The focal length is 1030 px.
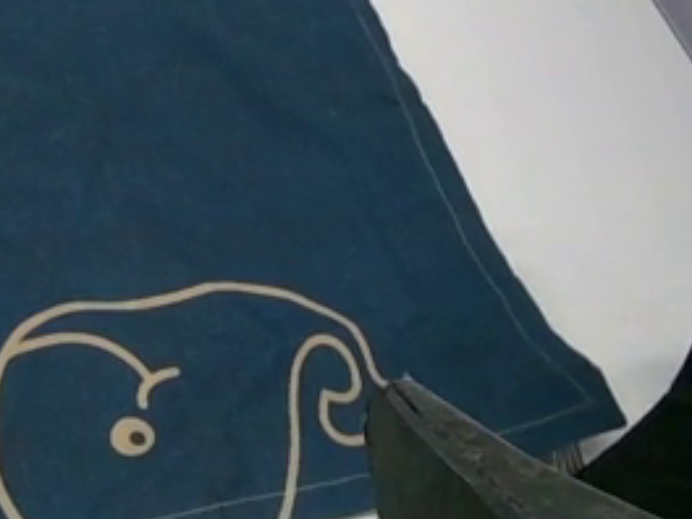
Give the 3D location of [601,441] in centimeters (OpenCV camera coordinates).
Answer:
(13.5, 9.8, 57.9)

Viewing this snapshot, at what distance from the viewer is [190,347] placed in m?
0.470

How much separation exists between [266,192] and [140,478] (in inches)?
7.16

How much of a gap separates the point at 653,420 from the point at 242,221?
8.37 inches

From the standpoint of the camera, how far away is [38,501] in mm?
393

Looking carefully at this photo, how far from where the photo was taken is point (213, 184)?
1.736 ft

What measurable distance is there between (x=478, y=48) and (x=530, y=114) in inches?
2.27

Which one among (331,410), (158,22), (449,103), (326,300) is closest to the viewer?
(331,410)

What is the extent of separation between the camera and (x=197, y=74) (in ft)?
1.852

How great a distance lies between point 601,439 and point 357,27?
0.286 meters

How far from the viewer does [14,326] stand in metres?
0.427

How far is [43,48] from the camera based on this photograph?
51.5cm

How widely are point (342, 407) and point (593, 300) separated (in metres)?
0.210

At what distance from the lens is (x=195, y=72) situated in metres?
0.564

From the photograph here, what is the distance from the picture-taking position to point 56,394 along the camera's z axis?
421mm

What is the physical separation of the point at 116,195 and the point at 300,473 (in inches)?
6.25

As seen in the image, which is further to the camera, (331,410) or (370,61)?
(370,61)

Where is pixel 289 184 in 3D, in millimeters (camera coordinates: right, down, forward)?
(-31, -40, 558)

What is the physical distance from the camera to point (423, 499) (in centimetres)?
12.3

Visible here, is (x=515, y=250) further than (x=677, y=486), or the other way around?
(x=515, y=250)

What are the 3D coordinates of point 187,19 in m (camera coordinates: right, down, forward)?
(-0.091, -0.137, 0.583)

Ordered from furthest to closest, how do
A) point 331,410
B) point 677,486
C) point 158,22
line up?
1. point 158,22
2. point 331,410
3. point 677,486
